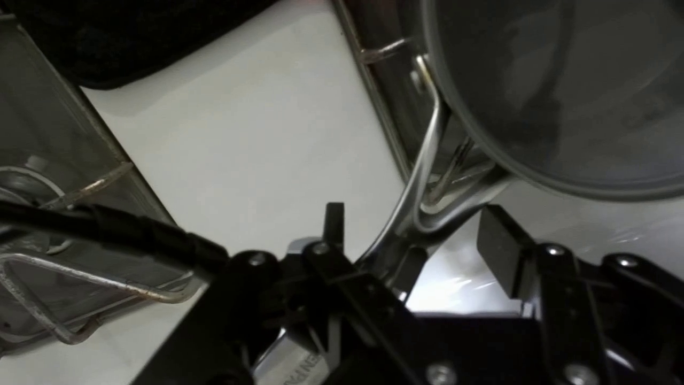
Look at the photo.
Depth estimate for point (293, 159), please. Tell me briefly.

Around 10.7 inches.

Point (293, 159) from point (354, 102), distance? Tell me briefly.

That's roughly 2.2 inches.

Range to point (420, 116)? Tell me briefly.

Approximately 10.4 inches.

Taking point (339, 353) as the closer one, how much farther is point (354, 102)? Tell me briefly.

The gap is 6.1 inches.

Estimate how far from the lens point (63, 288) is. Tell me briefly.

Looks like 12.8 inches.

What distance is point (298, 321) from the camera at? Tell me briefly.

4.7 inches, roughly.

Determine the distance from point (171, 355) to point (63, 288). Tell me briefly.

Close to 12.4 inches.

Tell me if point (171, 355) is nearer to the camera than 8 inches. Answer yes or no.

Yes.

